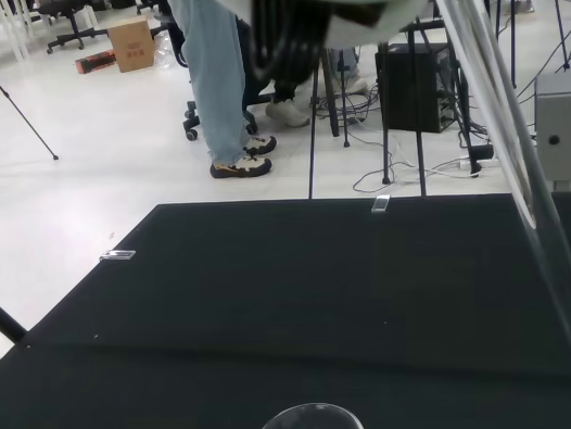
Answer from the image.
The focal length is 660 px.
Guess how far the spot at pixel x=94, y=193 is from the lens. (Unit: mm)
3109 mm

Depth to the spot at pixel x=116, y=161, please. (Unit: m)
3.450 m

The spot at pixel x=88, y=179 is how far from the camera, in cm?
327.7 cm

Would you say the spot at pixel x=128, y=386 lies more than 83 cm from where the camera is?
No

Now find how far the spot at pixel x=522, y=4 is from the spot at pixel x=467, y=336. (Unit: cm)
460.8 cm

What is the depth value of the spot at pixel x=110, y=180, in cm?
322.0 cm

